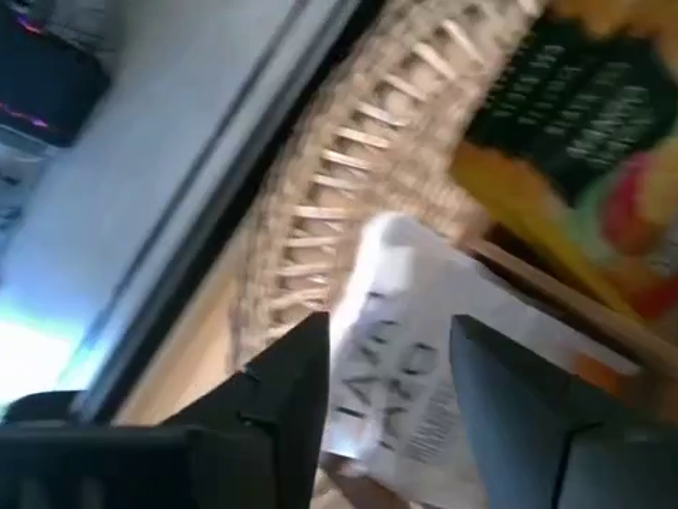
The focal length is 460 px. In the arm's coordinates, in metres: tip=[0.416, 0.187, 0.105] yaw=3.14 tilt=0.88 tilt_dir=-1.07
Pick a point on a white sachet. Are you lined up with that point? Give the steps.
White sachet: pixel (394, 352)
Going straight down, the gripper lands at: (431, 352)
Error right in the picture ≈ -0.010 m
Error up in the picture ≈ 0.000 m
Picture right, in the arm's axes = (cos(yaw), sin(yaw)) = (cos(3.14), sin(3.14)) = (-1.000, 0.002)
Picture up, in the arm's axes = (-sin(yaw), cos(yaw)) = (-0.002, -1.000)
Move = error right × picture right + error up × picture up = -0.010 × (-1.000, 0.002) + 0.000 × (-0.002, -1.000) = (0.010, 0.000) m
Goal = tip + move = (0.416, 0.187) + (0.010, 0.000) = (0.426, 0.187) m
Distance to move = √(0.010² + 0.000²) = 0.010 m
Lined up (within 0.02 m)? 0.010 < 0.02, so yes
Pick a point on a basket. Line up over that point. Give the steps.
Basket: pixel (367, 156)
Going straight down, the gripper lands at: (431, 352)
Error right in the picture ≈ -0.051 m
Error up in the picture ≈ 0.118 m
Picture right, in the arm's axes = (cos(yaw), sin(yaw)) = (cos(3.14), sin(3.14)) = (-1.000, 0.002)
Picture up, in the arm's axes = (-sin(yaw), cos(yaw)) = (-0.002, -1.000)
Move = error right × picture right + error up × picture up = -0.051 × (-1.000, 0.002) + 0.118 × (-0.002, -1.000) = (0.051, -0.118) m
Goal = tip + move = (0.416, 0.187) + (0.051, -0.118) = (0.467, 0.069) m
Distance to move = √(0.051² + (-0.118)²) = 0.129 m
Lined up to begin with (within 0.02 m)? 0.129 ≥ 0.02, so no
